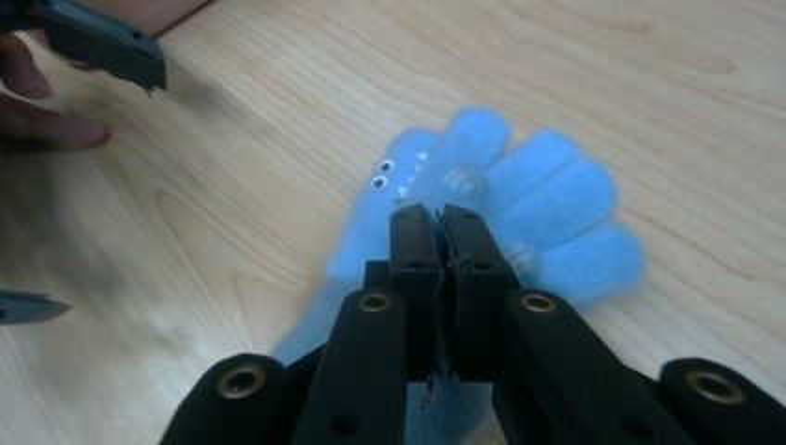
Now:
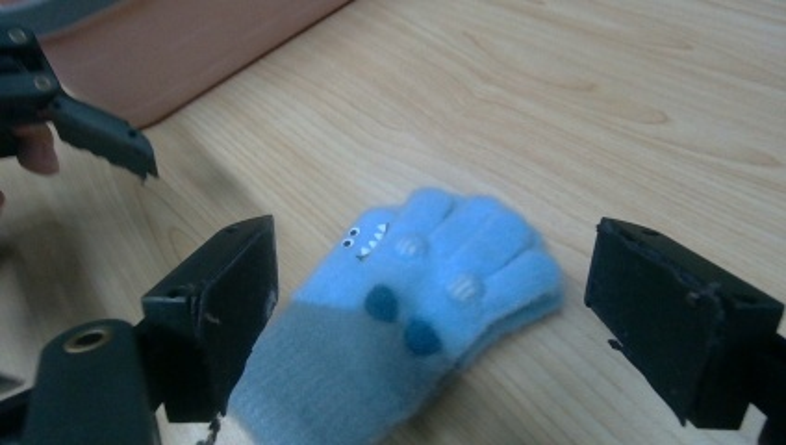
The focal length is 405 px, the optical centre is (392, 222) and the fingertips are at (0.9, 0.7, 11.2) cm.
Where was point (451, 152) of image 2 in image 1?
[490, 103]
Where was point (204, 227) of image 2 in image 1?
[201, 191]
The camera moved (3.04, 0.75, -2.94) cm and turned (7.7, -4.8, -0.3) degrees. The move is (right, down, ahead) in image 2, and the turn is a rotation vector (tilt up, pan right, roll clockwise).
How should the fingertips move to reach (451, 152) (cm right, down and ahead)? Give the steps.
In image 1: (490, 103)
Lens distortion: small
Corrected for the turn = (490, 103) rotated by (-7.7, 4.8, 0.3) degrees = (524, 159)
Shift in x = 524 − 451 = 73 px
Pixels from centre = 524 − 392 = 132 px
Depth = (focal length × move right − pixels from centre × move ahead) / shift = (405 × 3.04 − 132 × (-2.94)) / 73 = (1231.2 − (-388.08)) / 73 = 1619.28 / 73 = 22.2 cm
Right of the camera = (x − centre x) × depth / focal length = (451 − 392) × 22.2 / 405 = 3.2 cm
Down from the camera = (y − centre y) × depth / focal length = (152 − 222) × 22.2 / 405 = -3.8 cm
From the fingertips = (right, down, depth) − fingertips = (3.2, -3.8, 22.2) − (0.9, 0.7, 11.2) = (2.3, -4.5, 11.0) cm
Between the fingers? no
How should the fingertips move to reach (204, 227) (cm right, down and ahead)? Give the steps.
In image 1: (201, 191)
Lens distortion: small
Corrected for the turn = (201, 191) rotated by (-7.7, 4.8, 0.3) degrees = (241, 245)
Shift in x = 241 − 204 = 37 px
Pixels from centre = 241 − 392 = -151 px
Depth = (focal length × move right − pixels from centre × move ahead) / shift = (405 × 3.04 − (-151) × (-2.94)) / 37 = (1231.2 − 443.94) / 37 = 787.26 / 37 = 21.3 cm
Right of the camera = (x − centre x) × depth / focal length = (204 − 392) × 21.3 / 405 = -9.9 cm
Down from the camera = (y − centre y) × depth / focal length = (227 − 222) × 21.3 / 405 = 0.3 cm
From the fingertips = (right, down, depth) − fingertips = (-9.9, 0.3, 21.3) − (0.9, 0.7, 11.2) = (-10.8, -0.4, 10.1) cm
Between the fingers? no
